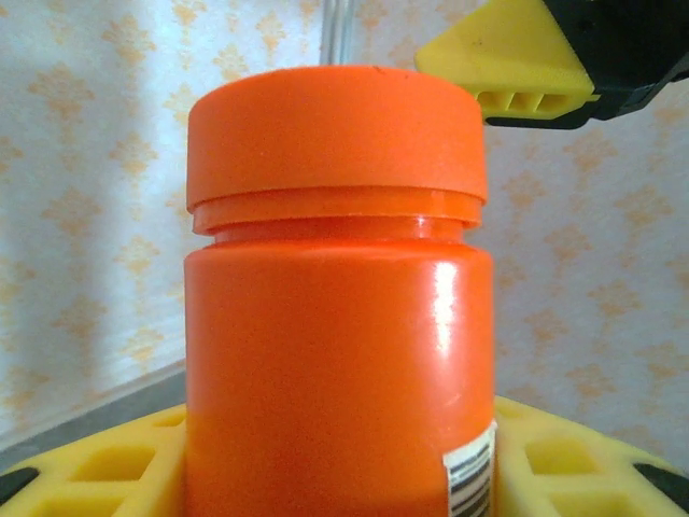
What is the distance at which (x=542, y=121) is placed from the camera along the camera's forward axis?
0.167 metres

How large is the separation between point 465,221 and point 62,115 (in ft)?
1.640

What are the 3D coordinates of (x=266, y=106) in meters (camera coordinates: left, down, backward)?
(0.010, -0.020, -0.055)

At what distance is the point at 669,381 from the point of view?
532 mm

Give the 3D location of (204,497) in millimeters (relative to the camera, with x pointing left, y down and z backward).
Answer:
(19, 34, -60)

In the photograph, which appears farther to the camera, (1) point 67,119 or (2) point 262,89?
(1) point 67,119

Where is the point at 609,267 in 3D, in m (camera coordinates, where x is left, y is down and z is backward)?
(-0.355, 0.011, -0.550)

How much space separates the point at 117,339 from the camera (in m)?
0.538

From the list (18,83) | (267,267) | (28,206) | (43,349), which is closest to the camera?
(267,267)

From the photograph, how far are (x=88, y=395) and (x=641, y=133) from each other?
2.462ft

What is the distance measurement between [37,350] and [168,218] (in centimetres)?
21.2

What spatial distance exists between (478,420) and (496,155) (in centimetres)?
61.2

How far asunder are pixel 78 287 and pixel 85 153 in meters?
0.151

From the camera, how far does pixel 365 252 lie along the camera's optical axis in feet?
0.173

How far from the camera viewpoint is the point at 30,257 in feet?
1.438

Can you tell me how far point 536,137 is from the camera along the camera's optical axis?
0.576 meters

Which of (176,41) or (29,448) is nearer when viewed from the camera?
(29,448)

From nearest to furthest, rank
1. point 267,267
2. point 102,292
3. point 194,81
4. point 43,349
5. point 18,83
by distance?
point 267,267 < point 18,83 < point 43,349 < point 102,292 < point 194,81

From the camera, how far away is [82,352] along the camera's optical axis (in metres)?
0.504

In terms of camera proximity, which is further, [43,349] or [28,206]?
[43,349]

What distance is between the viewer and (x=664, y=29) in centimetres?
13.8

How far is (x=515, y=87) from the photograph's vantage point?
0.151 m

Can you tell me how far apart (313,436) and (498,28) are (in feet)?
0.537
